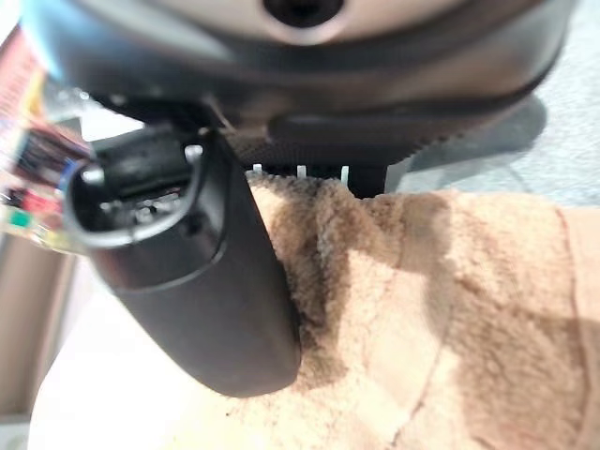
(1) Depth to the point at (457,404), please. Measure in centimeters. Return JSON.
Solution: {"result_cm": 9.6}
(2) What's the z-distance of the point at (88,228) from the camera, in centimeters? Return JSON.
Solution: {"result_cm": 6.4}
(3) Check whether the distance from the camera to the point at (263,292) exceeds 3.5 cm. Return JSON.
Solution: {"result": true}
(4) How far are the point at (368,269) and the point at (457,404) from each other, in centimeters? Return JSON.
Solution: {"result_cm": 5.4}
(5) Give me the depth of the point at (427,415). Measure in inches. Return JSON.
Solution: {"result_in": 3.9}
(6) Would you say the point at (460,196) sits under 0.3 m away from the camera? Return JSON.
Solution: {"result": true}
